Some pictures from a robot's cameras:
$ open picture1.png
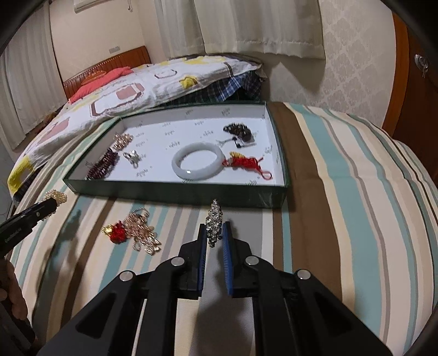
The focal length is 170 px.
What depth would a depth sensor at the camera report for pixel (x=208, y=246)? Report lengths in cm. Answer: 14.7 centimetres
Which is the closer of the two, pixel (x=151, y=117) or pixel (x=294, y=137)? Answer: pixel (x=294, y=137)
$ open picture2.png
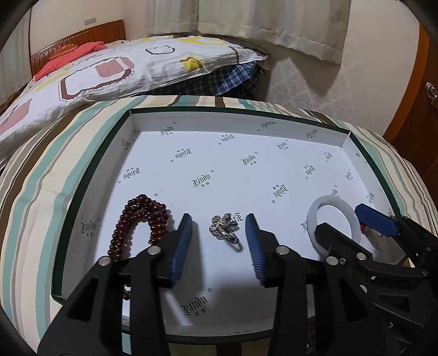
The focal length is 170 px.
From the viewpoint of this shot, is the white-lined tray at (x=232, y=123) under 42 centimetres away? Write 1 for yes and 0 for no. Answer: 1
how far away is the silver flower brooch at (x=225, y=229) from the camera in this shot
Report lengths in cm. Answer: 12.8 centimetres
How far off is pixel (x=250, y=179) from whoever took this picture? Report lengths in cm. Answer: 16.6 centimetres
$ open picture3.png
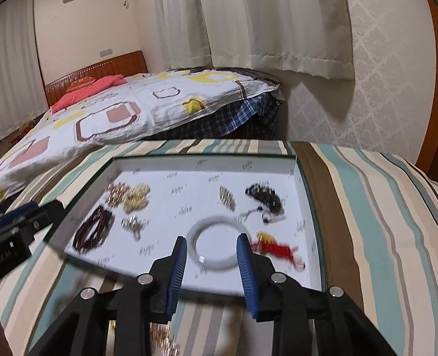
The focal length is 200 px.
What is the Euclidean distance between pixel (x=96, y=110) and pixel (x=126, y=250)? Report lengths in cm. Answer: 78.1 centimetres
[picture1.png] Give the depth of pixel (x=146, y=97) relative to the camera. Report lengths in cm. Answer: 59.4 centimetres
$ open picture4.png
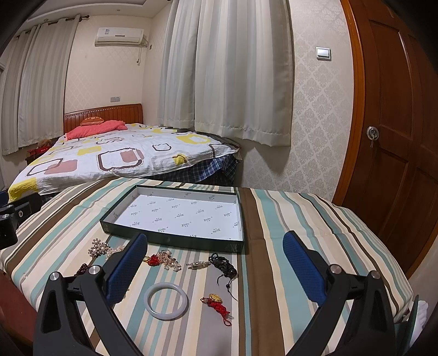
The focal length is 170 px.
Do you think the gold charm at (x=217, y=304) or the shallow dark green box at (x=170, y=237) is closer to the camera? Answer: the gold charm
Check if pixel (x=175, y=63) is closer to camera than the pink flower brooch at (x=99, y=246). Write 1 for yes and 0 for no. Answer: 0
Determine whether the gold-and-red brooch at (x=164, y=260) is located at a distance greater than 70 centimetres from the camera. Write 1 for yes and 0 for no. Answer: 0
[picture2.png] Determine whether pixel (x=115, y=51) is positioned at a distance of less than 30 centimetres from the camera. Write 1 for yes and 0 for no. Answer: 0
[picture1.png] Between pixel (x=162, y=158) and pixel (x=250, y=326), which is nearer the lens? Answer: pixel (x=250, y=326)
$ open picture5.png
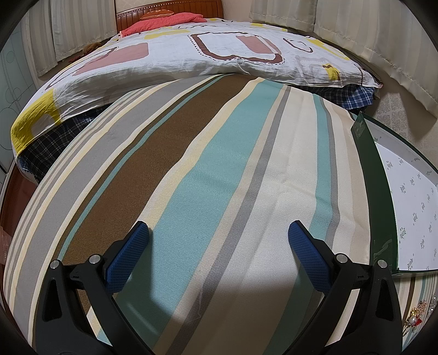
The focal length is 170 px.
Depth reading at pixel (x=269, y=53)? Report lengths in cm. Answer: 37.7 centimetres
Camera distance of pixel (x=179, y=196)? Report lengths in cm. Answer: 12.7 centimetres
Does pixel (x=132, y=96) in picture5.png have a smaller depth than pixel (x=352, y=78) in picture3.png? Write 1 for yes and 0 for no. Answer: 1
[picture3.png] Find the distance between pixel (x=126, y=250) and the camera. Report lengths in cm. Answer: 20.6 centimetres
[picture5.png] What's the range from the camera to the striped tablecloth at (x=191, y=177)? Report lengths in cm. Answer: 13.7 centimetres
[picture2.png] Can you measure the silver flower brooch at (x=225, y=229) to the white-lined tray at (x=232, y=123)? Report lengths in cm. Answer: 13.2 centimetres
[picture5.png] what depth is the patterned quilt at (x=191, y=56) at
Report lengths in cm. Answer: 29.8 centimetres
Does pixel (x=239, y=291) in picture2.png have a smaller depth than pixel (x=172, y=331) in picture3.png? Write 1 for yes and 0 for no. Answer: 1
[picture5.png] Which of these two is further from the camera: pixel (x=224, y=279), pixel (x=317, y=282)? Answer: pixel (x=224, y=279)
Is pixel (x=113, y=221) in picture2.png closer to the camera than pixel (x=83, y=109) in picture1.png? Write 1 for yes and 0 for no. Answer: 1
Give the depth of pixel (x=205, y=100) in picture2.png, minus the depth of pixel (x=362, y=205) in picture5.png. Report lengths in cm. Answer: 18.8 centimetres
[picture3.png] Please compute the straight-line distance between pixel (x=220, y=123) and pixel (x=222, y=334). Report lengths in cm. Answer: 77.8 centimetres
